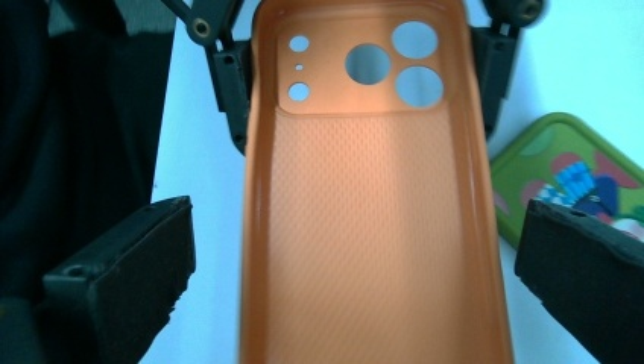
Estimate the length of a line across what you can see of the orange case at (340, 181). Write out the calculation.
Real span: about 7.7 cm
Opposite edges: (246, 181), (488, 181)
Span in the image = 488 - 246 = 242 px
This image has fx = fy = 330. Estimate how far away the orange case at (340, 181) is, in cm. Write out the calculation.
Depth = focal length * real span / span in the image = 330 * 7.7 / 242 = 10.5 cm
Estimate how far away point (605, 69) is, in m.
0.202
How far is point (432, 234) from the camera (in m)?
0.107
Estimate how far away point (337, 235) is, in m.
0.109
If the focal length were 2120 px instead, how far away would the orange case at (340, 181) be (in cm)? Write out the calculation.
Depth = focal length * real span / span in the image = 2120 * 7.7 / 242 = 67.5 cm
